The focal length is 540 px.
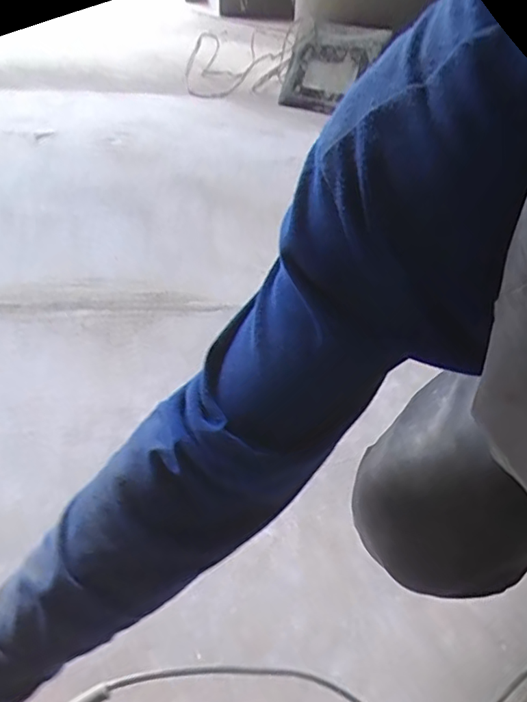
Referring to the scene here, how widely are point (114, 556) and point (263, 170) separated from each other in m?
1.166

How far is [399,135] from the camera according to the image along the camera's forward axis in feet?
0.745

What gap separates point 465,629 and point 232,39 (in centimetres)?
218.4

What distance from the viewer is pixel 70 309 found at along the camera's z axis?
0.895 metres

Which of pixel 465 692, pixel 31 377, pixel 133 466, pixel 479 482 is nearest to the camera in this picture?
pixel 133 466

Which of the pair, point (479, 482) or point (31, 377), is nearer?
point (479, 482)

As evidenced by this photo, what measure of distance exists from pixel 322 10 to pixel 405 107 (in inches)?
63.55

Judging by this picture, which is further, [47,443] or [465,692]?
[47,443]

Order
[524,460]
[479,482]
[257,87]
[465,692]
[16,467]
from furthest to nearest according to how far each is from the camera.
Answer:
[257,87]
[16,467]
[465,692]
[479,482]
[524,460]

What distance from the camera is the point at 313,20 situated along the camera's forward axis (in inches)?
62.58

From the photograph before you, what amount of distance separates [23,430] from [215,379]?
1.609ft

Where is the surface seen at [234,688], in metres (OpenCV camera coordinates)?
(-0.026, 0.305, 0.490)

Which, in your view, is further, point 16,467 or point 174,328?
point 174,328

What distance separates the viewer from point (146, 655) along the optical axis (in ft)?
1.636

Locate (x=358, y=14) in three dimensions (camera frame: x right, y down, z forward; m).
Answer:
(0.273, -0.968, 1.562)

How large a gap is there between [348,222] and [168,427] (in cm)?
16.4

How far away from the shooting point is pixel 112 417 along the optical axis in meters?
0.733

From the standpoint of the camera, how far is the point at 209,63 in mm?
1828

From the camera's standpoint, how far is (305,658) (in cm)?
51.8

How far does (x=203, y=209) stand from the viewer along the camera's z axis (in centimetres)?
117.7

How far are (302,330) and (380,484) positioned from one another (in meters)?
0.167

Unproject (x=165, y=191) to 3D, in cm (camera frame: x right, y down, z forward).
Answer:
(-21.6, -35.2, 120.1)

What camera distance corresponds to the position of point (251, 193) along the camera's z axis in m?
1.262
